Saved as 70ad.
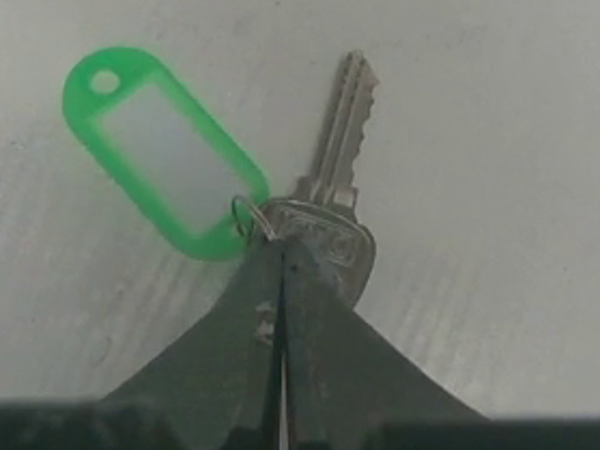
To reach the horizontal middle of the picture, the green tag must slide right.
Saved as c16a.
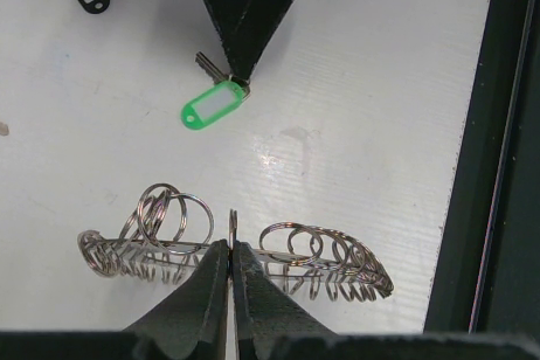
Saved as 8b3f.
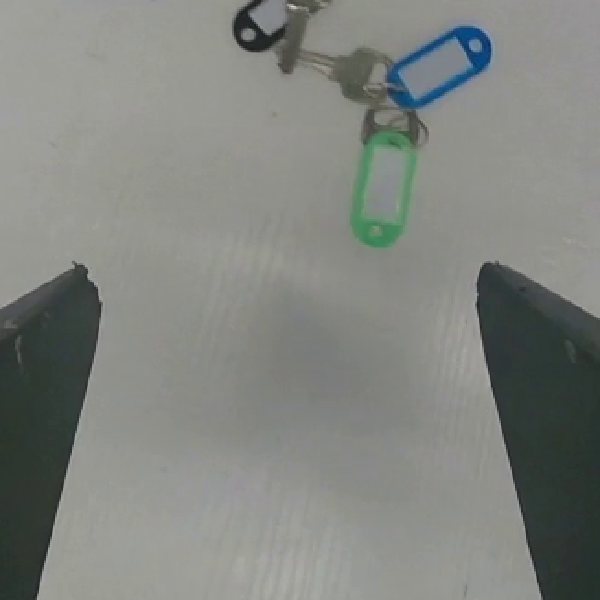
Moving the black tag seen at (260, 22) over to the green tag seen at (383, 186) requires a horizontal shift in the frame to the right.
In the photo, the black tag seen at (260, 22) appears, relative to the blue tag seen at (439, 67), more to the left.
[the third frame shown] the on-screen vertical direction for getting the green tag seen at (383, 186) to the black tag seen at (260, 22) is up
